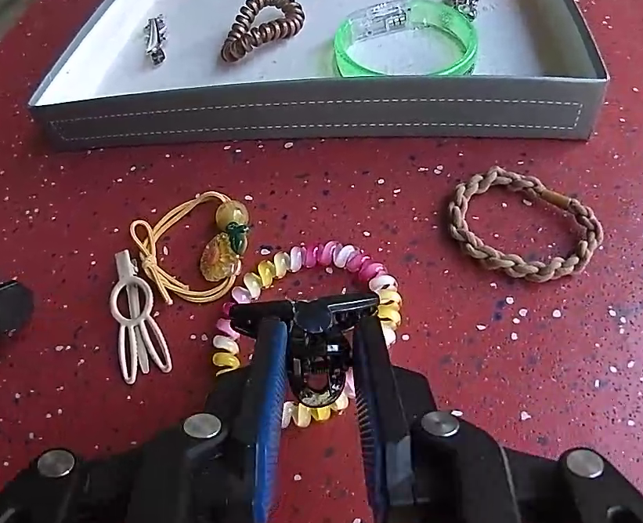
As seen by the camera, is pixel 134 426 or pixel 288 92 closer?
pixel 134 426

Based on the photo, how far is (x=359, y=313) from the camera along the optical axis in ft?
0.451

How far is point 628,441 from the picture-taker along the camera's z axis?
13.2 centimetres

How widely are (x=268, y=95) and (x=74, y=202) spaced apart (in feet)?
0.389

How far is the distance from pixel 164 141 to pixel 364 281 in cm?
13.0

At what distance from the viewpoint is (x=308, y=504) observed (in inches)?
5.60

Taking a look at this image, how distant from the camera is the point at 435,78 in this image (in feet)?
0.581

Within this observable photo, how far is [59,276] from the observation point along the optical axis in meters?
0.204

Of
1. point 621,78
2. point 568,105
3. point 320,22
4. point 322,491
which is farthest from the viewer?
point 320,22

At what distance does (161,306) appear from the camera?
0.615ft

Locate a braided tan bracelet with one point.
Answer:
[525,234]

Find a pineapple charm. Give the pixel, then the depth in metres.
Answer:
[222,259], 0.184 metres

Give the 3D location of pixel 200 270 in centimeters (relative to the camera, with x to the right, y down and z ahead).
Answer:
(-4.8, 0.4, 19.0)

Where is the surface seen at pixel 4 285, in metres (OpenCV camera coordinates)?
(-0.126, 0.013, 0.163)

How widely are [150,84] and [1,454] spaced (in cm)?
21.8

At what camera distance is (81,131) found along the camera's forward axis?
0.753ft

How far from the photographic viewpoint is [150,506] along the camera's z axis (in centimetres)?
5.9

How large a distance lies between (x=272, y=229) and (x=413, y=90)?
0.081m

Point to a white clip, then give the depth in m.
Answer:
(137,321), 0.180 m

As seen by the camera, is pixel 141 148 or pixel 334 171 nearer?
pixel 334 171

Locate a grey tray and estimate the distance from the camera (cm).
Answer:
(313, 128), 21.2 cm
